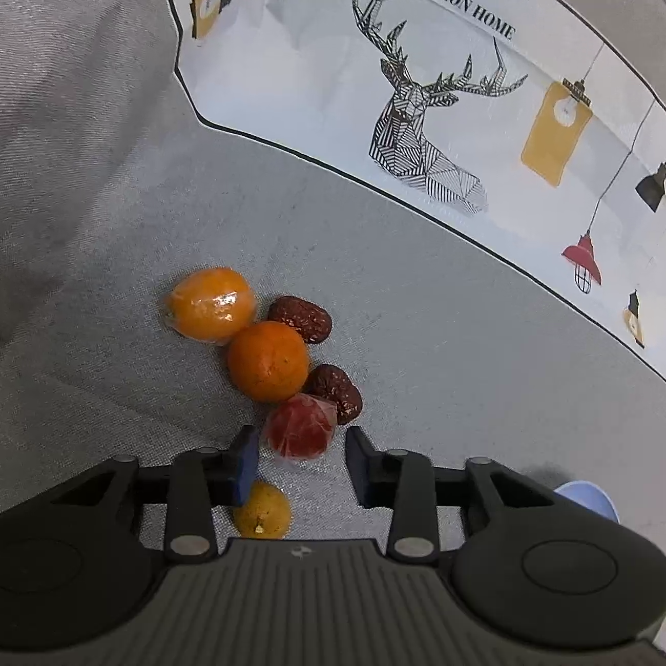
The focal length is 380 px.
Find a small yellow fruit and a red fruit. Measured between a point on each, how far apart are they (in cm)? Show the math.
Small yellow fruit: pixel (263, 516), depth ≈ 15.0 cm
Red fruit: pixel (299, 429), depth ≈ 16.7 cm
Offset across the image ≈ 3.9 cm
Depth offset = 16.7 − 15.0 = 1.7 cm
Straight-line distance = √(offset across the image² + depth offset²) = √(3.9² + 1.7²) = 4.3 cm
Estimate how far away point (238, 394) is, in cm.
18.8
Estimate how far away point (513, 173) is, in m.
0.32
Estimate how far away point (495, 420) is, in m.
0.24
